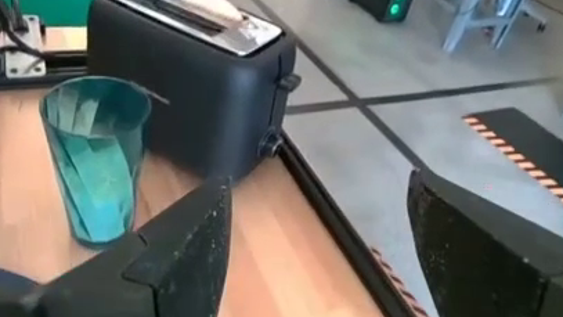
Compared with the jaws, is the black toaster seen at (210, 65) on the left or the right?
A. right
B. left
B
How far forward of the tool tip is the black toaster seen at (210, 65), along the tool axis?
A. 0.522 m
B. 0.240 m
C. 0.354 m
C
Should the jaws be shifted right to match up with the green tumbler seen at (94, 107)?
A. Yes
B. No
B
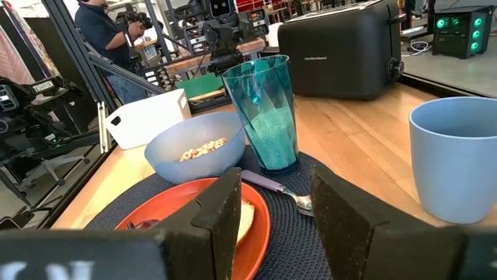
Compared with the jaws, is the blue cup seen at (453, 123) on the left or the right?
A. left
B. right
B
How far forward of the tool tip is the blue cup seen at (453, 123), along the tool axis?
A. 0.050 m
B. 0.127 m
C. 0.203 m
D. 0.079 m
B
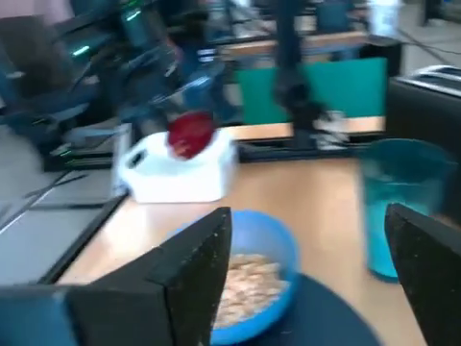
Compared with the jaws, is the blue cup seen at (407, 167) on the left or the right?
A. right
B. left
A
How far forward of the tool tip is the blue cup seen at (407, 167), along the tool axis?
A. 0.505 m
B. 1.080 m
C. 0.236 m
C
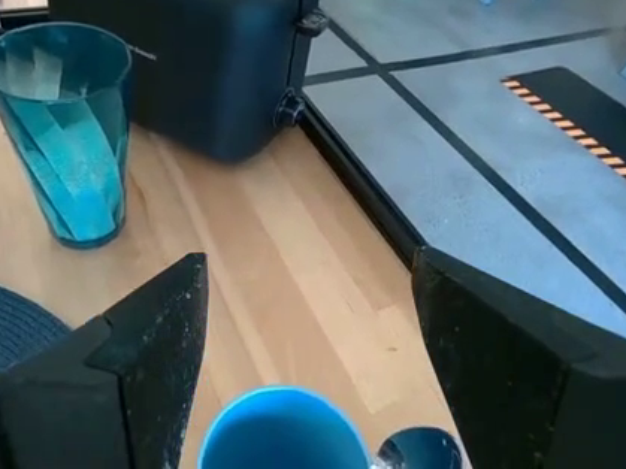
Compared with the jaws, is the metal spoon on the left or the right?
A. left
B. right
B
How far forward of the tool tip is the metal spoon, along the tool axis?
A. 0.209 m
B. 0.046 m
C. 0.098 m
B
